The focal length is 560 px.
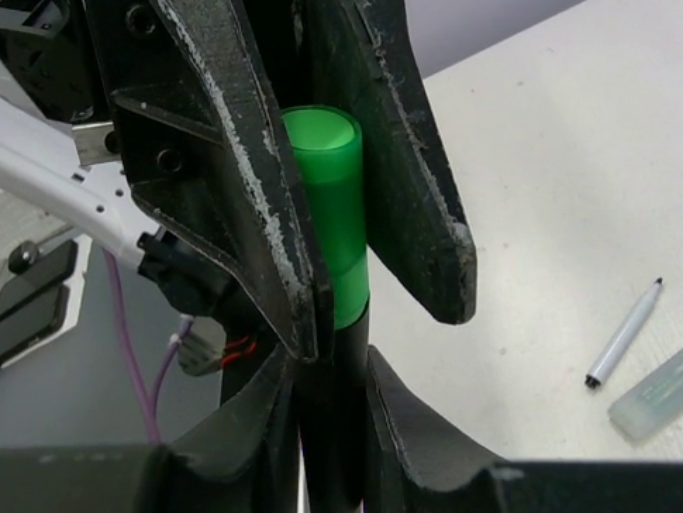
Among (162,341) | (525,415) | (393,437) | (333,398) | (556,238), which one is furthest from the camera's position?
(162,341)

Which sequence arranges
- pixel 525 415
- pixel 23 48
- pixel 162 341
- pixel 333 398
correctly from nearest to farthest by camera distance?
pixel 333 398
pixel 23 48
pixel 525 415
pixel 162 341

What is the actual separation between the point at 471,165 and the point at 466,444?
460 mm

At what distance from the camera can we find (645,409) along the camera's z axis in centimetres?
31.9

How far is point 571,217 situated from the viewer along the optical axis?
428 mm

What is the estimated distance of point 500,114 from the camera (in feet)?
1.741

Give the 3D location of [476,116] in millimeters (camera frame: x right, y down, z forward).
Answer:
(133, -138, 547)

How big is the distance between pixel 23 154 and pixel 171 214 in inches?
12.75

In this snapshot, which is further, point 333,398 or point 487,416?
point 487,416

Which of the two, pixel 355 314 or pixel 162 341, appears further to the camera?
pixel 162 341

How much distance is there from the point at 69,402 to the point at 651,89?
0.652 m

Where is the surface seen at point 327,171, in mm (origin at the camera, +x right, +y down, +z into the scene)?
(-2, -13, 84)

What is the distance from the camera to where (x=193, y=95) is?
11.0 cm

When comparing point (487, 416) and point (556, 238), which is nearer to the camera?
point (487, 416)

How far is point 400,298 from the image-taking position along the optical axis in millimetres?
466

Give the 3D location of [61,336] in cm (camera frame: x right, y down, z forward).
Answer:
(-35.5, 10.1, 69.2)

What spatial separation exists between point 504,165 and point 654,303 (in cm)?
18.4

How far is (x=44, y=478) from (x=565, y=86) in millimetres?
554

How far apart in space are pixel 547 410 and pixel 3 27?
1.169 feet

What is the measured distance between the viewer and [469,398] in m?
0.387

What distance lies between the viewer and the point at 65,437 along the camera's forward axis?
1.890 ft

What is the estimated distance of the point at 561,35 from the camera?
55.2cm

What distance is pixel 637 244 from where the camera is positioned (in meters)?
0.388
